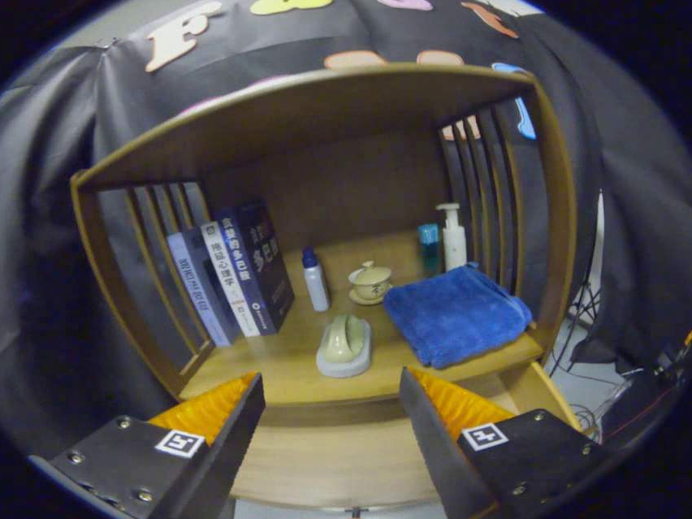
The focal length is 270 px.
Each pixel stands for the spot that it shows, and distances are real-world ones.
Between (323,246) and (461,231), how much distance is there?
0.292m

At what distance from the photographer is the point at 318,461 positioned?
27.5 cm

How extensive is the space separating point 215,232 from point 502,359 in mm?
479

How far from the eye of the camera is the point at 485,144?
0.329m

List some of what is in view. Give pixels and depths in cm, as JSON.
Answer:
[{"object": "pump bottle", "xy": [453, 237], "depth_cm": 47.7}, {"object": "lidded tea cup", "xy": [370, 283], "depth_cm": 47.4}, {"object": "wooden top shelf", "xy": [309, 110], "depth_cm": 26.9}, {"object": "pulled-out wooden drawer", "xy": [326, 460], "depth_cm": 27.6}, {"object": "folded blue towel", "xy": [456, 313], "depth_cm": 32.8}, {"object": "small white bottle", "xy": [315, 278], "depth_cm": 49.1}]

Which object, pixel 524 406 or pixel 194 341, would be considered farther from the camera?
pixel 194 341

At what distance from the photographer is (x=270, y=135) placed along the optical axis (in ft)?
1.129

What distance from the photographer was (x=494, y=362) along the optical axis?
280 mm

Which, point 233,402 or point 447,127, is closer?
point 233,402

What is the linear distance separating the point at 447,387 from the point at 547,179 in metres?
0.267

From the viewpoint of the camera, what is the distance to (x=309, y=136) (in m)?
0.408

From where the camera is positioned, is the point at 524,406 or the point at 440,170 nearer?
the point at 524,406

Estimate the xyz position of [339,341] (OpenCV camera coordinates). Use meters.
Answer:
(-0.008, 0.122, 0.332)

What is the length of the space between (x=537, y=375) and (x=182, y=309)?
557 millimetres

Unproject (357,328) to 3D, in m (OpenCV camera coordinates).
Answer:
(0.018, 0.113, 0.370)

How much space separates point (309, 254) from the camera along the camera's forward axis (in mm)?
493

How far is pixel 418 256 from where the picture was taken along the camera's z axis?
58.8cm

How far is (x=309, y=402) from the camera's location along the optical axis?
0.919ft
